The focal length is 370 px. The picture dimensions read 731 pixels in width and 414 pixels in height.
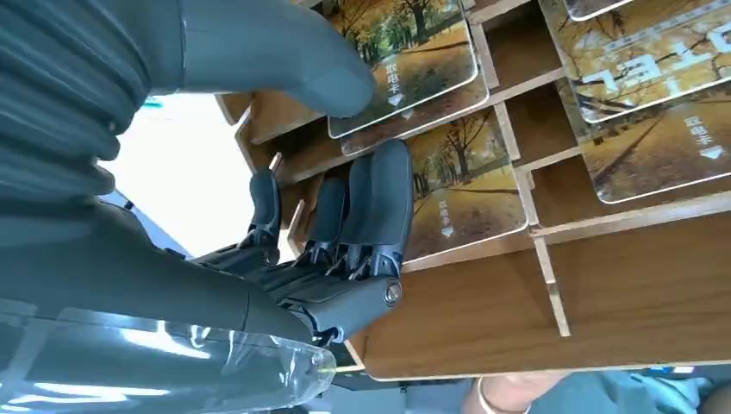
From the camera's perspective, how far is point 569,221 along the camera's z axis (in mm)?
134

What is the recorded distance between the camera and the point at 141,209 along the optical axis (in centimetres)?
33.7

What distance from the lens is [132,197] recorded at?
0.326 metres

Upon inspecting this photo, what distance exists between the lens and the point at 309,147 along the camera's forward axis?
6.61 inches

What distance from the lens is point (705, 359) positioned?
135 millimetres

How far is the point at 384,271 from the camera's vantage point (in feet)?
0.431
